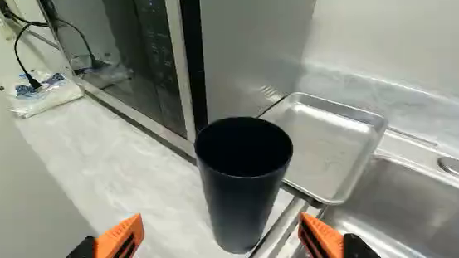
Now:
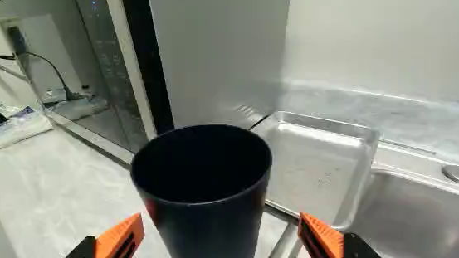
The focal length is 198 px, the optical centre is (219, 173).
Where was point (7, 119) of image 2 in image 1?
[40, 84]
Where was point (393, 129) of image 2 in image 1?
[402, 118]
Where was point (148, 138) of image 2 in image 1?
[185, 117]
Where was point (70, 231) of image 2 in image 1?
[116, 190]
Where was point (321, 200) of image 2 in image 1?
[325, 179]
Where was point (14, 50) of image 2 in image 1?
[46, 17]
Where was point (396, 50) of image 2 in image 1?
[417, 41]
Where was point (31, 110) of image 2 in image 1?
[61, 77]
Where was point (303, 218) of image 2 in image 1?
moved
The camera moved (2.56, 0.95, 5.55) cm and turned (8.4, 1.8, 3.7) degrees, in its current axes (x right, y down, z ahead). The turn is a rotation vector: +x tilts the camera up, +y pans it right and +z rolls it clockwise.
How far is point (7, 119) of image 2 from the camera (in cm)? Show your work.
Same point in image 1: (40, 84)
Lens distortion: too large to triangulate
Depth ~ 52.2 cm
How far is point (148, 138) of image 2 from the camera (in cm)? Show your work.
Same point in image 1: (185, 117)
Lens distortion: small
With the camera's turn undone = (185, 117) rotated by (-8.4, -1.8, -3.7) degrees = (177, 149)
Parallax in x = 177 - 148 = 29 px
Pixels from centre = 177 - 219 = -42 px
Depth = (focal length * move right - pixels from centre * move ahead) / parallax = (198 * 2.56 - (-42) * 5.55) / 29 = (506.88 - (-233.1)) / 29 = 739.98 / 29 = 25.5 cm
